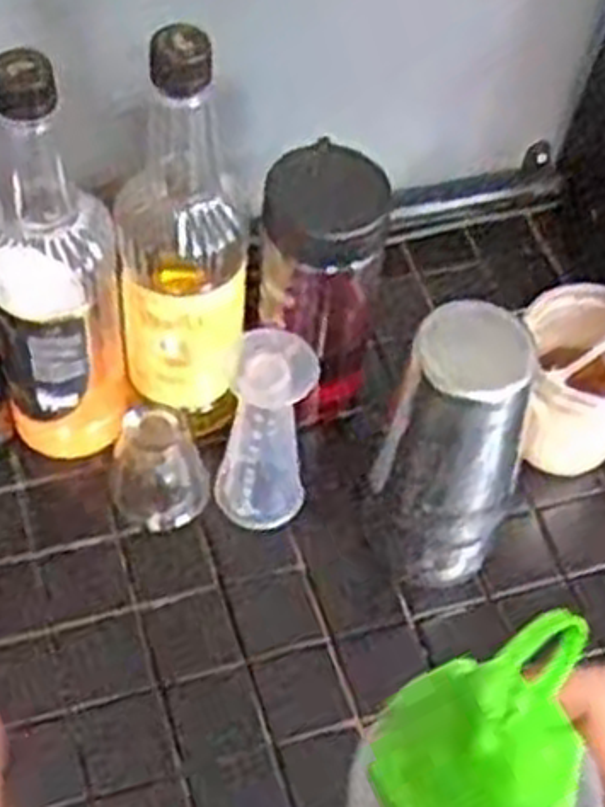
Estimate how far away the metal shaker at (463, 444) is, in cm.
67.4
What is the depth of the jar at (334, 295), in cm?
73.8
